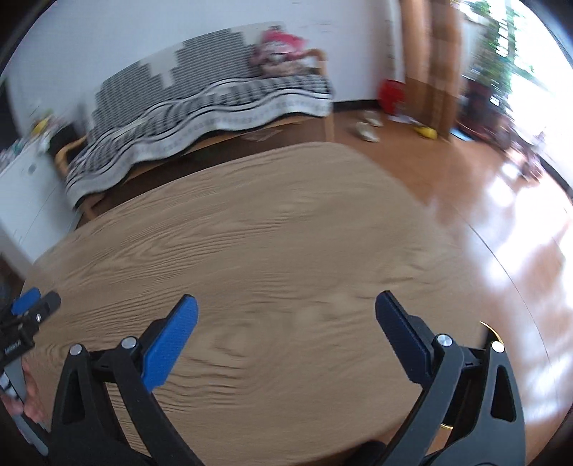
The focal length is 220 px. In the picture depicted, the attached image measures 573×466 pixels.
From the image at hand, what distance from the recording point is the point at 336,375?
0.179m

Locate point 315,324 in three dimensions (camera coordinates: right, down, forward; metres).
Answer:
(0.029, 0.094, 0.217)

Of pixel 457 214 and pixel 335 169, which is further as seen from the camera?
pixel 457 214

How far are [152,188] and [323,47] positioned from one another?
175.7 centimetres

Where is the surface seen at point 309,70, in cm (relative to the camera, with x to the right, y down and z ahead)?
(12.7, -95.9, 101.8)

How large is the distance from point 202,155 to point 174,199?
47.13 inches

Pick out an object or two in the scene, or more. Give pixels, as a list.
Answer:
- bin (492, 332)

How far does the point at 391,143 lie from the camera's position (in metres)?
1.312

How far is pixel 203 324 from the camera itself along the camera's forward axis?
22.8 centimetres

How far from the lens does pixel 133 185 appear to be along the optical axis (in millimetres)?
1416

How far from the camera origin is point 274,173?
1.337 feet

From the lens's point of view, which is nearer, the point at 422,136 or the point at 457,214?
the point at 457,214

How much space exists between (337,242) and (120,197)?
68.59 inches

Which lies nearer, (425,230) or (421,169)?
(425,230)

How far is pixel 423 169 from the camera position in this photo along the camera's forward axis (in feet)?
3.602

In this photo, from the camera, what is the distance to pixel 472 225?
0.786 metres

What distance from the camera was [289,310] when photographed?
0.232m

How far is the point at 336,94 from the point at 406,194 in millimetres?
1847
